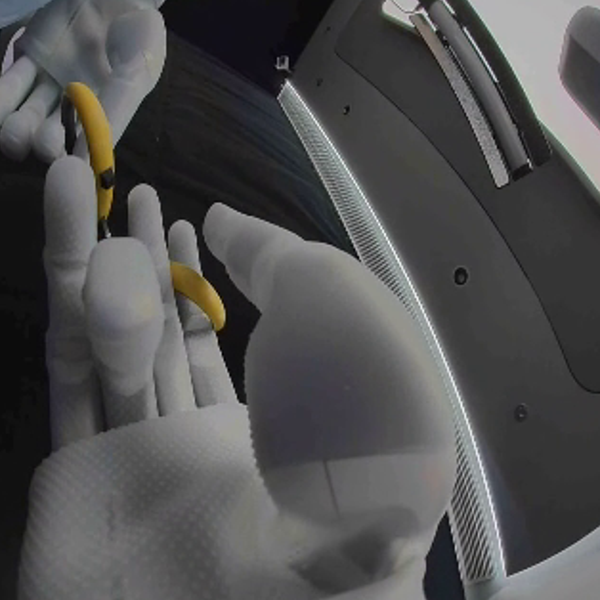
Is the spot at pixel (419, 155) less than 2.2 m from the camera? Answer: Yes.
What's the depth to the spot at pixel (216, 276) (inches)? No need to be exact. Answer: 29 in, roughly.
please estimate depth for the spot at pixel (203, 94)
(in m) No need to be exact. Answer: Maybe 1.27 m.
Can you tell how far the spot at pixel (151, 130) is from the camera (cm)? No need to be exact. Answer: About 81 cm.
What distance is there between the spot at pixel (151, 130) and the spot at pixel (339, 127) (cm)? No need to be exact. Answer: Somewhere around 158 cm.
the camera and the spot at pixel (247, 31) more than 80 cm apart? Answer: Yes.
